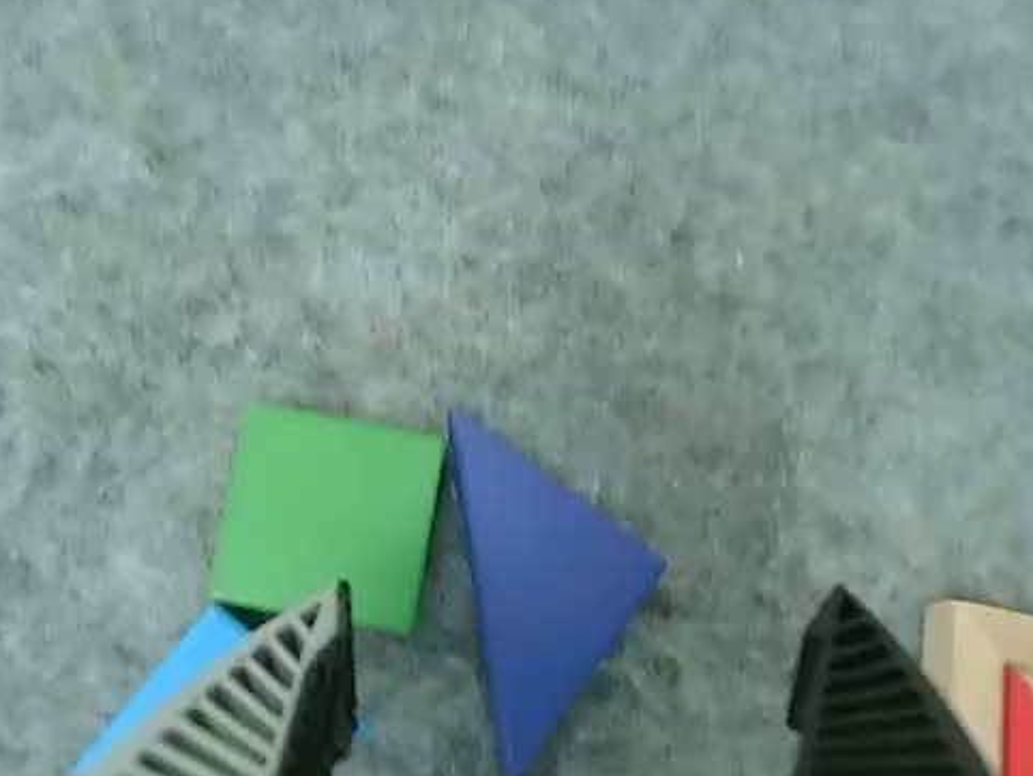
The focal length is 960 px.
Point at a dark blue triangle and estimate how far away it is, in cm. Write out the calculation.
Location: (541, 575)
Edge pixels: (476, 598), (664, 567)
Size in pixels = sqrt((664 - 476)**2 + (598 - 567)**2) = 191 px
Actual size ~ 3.4 cm
Distance = focal length * actual size / size in pixels = 960 * 3.4 / 191 = 17.1 cm
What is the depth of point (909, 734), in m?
0.10
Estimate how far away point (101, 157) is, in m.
0.18
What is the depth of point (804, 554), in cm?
18.8
